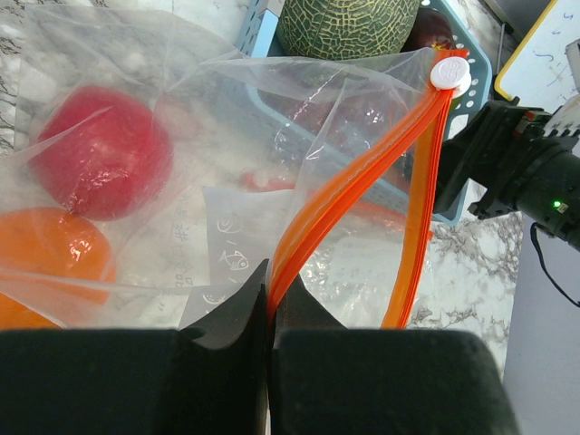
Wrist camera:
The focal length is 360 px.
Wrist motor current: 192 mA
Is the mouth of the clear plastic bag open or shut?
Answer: The mouth of the bag is open.
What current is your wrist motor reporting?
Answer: My wrist motor is reporting 192 mA.
At what distance from the camera does the surface at column 142, row 217 appear (cm)? Round it.
Answer: 28
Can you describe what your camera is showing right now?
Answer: A clear plastic bag with an orange zip edge and a white slider is held open in front of dark gripper fingers, with a red round item and an orange one at the left, a netted melon in a blue-green basket behind, and another black gripper at the right, all over a speckled surface.
How far is the point at column 100, row 154 from the point at column 50, row 258 (cm)? Round it.
Answer: 8
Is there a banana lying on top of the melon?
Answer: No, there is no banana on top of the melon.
is the point at column 50, row 258 closer than 48 cm to the camera
Yes or no?
Answer: Yes
